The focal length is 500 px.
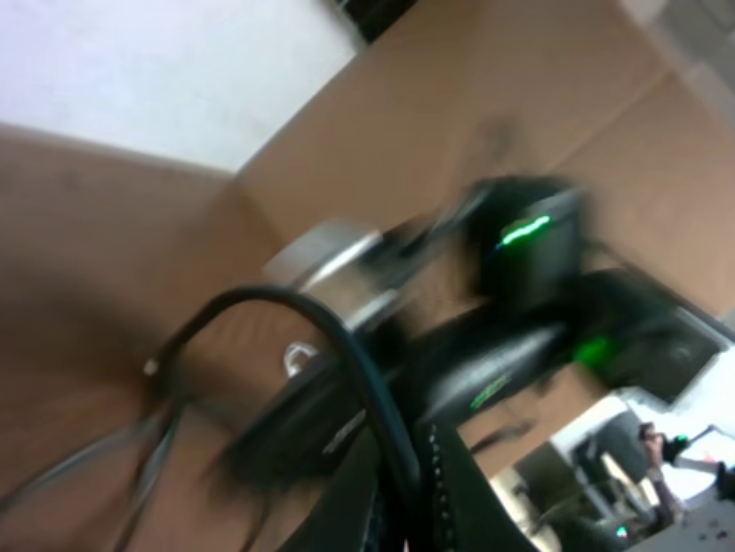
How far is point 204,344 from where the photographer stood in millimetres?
615

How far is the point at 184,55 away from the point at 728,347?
2.360ft

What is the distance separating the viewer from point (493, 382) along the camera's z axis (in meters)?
0.239

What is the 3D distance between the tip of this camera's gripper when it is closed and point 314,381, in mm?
154

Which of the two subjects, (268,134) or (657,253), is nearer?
(657,253)

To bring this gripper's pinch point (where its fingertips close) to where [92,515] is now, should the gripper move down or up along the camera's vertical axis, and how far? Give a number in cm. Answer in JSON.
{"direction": "down", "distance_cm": 14.0}

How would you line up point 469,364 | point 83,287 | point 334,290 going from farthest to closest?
point 83,287 → point 469,364 → point 334,290

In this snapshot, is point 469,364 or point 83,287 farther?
point 83,287

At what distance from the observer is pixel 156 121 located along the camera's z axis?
0.771 meters

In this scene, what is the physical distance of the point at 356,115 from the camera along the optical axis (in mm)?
992

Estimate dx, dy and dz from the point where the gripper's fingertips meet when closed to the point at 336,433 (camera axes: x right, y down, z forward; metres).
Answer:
(-0.021, 0.036, 0.129)

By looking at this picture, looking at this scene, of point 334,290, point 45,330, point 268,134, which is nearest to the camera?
point 334,290

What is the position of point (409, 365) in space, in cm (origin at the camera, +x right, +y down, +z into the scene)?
(2.0, 4.2, 23.6)

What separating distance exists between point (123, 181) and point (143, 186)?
0.037m

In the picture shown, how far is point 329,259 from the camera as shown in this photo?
212 millimetres

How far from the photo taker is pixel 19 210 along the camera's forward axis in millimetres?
534

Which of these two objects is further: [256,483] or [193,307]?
[193,307]

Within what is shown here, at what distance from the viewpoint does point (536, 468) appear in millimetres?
2547

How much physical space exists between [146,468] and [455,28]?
0.871m

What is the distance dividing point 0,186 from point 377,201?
605 millimetres

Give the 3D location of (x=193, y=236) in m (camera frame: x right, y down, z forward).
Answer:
(-0.260, -0.059, 0.776)

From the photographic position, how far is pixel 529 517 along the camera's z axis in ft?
8.090

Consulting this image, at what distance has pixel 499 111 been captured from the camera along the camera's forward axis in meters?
0.915

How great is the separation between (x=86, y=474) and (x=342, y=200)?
2.319ft

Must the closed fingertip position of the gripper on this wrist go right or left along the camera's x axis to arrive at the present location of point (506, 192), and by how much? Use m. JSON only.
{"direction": "right", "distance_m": 0.062}

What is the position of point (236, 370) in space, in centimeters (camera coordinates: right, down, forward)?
(-16.0, 11.6, 62.9)

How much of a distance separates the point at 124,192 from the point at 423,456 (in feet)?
2.404
